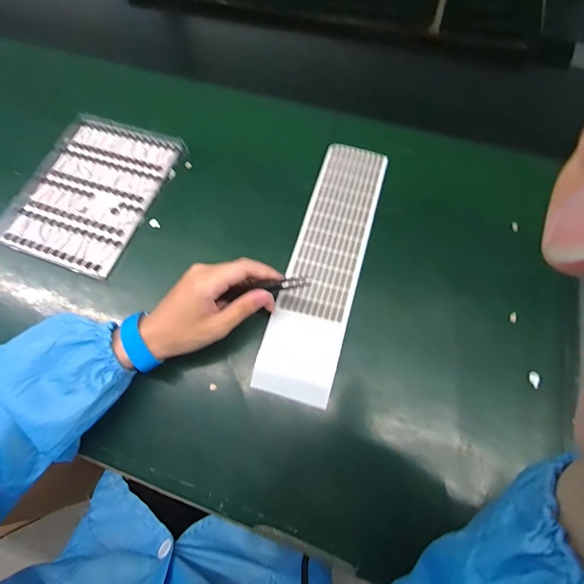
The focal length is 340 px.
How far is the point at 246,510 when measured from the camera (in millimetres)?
311

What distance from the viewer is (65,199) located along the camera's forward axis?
436 mm

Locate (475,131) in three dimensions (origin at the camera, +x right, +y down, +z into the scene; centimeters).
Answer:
(25.4, -22.2, 47.2)

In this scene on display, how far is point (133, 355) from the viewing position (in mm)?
321

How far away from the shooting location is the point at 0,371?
297 millimetres

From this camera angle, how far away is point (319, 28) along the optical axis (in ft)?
1.81

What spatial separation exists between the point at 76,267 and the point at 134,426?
0.20 m

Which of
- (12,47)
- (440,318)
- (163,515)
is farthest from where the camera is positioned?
(12,47)

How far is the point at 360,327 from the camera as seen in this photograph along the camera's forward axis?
45.3cm

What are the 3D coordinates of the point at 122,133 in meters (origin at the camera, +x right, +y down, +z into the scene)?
(-0.231, -0.216, 0.463)

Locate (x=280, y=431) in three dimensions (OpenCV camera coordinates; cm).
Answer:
(-1.1, 13.8, 33.8)

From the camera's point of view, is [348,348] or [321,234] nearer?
[321,234]

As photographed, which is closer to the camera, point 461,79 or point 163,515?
point 163,515

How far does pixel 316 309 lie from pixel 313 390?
0.09 m

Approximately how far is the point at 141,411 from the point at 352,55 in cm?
60.7

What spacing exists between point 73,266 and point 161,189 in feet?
0.46

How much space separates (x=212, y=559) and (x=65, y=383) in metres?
0.29

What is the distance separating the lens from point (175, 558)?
379 millimetres

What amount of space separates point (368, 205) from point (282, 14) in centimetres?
38.4

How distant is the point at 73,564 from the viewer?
368 millimetres

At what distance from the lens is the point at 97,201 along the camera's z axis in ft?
1.42

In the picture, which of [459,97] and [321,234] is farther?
[459,97]

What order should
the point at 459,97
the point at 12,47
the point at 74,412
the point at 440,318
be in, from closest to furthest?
the point at 74,412 → the point at 440,318 → the point at 459,97 → the point at 12,47
